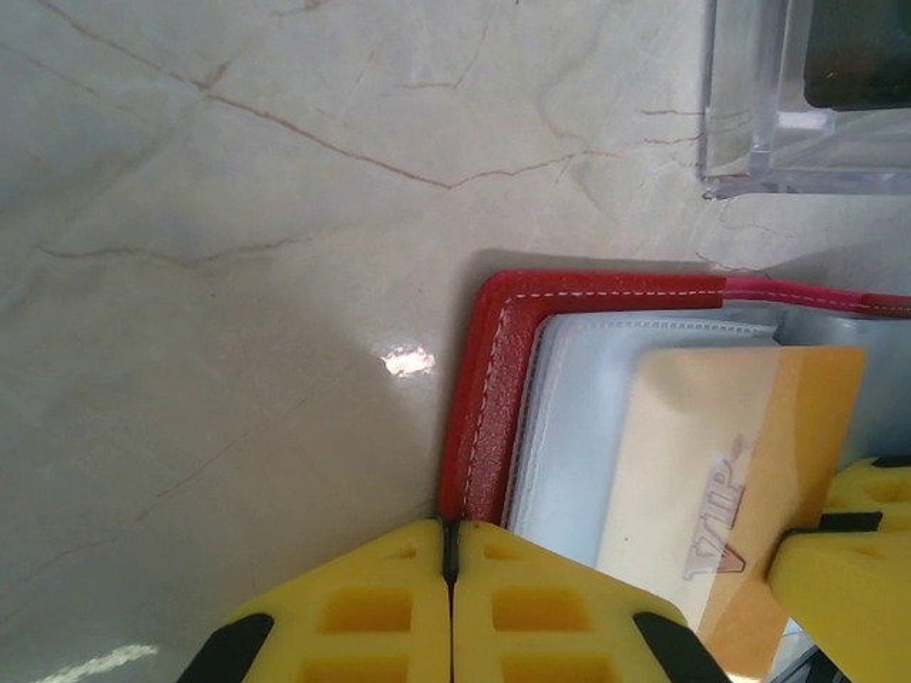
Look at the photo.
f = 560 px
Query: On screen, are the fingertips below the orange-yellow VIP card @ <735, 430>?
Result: Yes.
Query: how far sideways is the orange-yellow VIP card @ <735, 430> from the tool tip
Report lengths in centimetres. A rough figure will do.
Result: Roughly 6 cm right.
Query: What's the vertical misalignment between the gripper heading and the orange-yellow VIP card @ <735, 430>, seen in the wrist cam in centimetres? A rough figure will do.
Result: 1 cm up relative to the gripper axis.
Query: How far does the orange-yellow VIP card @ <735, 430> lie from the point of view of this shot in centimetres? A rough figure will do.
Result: About 11 cm.
